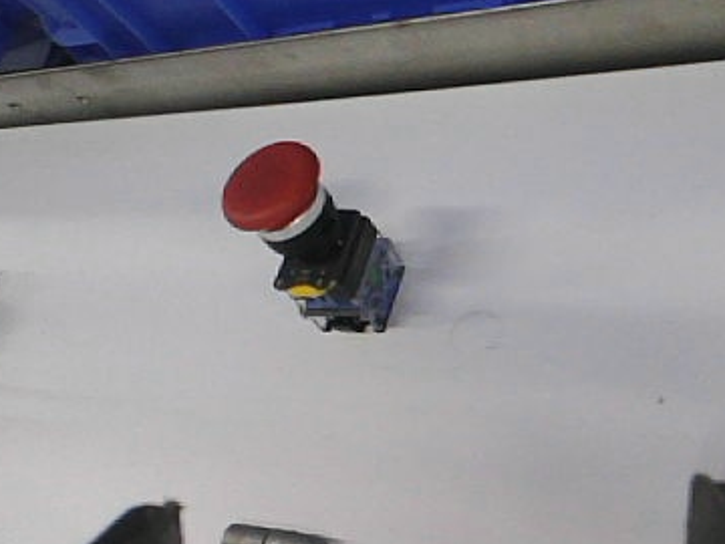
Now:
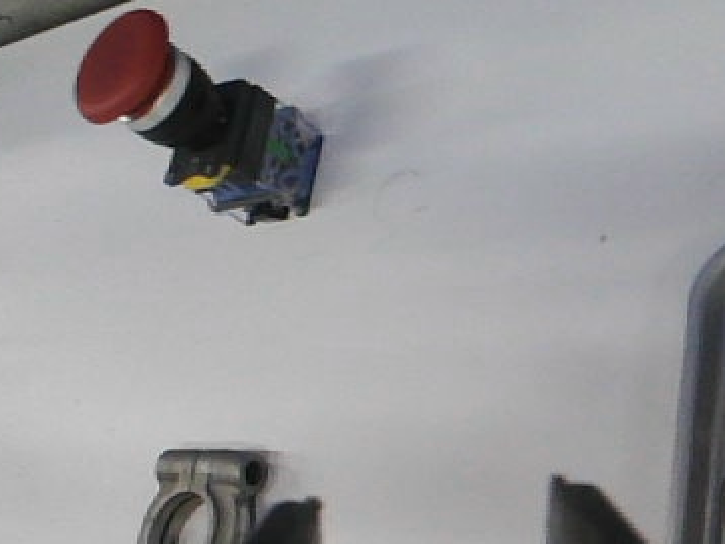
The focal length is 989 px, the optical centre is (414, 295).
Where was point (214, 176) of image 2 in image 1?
[322, 288]
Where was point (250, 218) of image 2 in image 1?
[327, 326]
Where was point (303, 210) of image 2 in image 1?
[380, 328]
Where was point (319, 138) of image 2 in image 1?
[401, 267]
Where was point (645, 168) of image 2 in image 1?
[701, 349]
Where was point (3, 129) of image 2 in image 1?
[69, 199]
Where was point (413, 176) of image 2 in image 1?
[489, 317]
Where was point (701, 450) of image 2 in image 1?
out of view
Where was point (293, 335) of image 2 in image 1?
[362, 437]
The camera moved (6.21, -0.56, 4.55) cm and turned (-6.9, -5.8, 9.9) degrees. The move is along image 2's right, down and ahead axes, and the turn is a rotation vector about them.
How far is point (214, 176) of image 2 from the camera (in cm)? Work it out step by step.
Same point in image 1: (322, 288)
Lens distortion: small
With the camera's turn undone = (322, 288) rotated by (6.9, 5.8, -9.9) degrees = (412, 176)
Shift in x = 412 - 214 = 198 px
Pixels from centre = 412 - 414 = -2 px
Depth = (focal length × move right - pixels from centre × move ahead) / shift = (989 × 6.21 - (-2) × 4.55) / 198 = (6141.69 - (-9.1)) / 198 = 6150.79 / 198 = 31.1 cm
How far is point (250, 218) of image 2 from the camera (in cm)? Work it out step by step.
Same point in image 1: (327, 326)
Lens distortion: small
With the camera's turn undone = (327, 326) rotated by (6.9, 5.8, -9.9) degrees = (423, 213)
Shift in x = 423 - 250 = 173 px
Pixels from centre = 423 - 414 = 9 px
Depth = (focal length × move right - pixels from centre × move ahead) / shift = (989 × 6.21 - 9 × 4.55) / 173 = (6141.69 - 40.95) / 173 = 6100.74 / 173 = 35.3 cm
